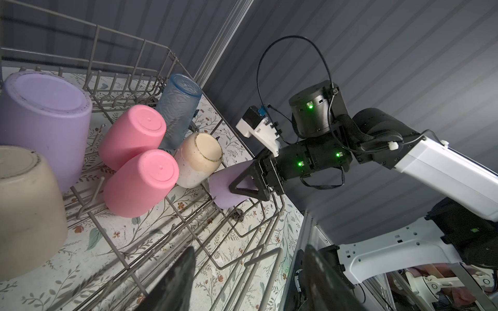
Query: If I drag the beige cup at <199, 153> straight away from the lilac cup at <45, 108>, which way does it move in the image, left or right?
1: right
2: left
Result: 1
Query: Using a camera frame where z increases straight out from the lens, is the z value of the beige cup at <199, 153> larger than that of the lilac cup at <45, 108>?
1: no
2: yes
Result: 2
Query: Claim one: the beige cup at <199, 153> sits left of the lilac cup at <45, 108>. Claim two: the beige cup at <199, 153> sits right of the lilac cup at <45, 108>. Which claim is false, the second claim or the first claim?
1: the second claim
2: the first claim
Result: 2
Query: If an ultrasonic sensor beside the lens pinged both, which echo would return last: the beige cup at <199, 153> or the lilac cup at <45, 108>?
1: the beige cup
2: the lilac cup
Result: 1
